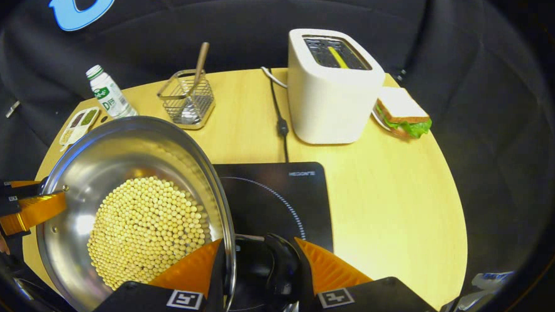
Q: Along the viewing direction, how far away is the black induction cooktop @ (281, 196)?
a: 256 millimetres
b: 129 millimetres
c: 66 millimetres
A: a: 256 millimetres
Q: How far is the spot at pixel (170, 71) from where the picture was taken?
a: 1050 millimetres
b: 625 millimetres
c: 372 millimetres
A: b: 625 millimetres
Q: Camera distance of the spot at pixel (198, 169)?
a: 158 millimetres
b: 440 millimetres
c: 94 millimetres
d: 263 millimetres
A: a: 158 millimetres
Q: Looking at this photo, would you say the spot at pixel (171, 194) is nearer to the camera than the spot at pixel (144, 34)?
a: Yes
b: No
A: a: Yes
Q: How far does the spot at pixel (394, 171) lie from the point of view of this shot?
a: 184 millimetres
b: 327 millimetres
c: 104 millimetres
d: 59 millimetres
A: b: 327 millimetres
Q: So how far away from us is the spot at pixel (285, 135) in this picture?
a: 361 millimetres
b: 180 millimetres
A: a: 361 millimetres
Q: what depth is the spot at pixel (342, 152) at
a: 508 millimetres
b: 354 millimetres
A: b: 354 millimetres
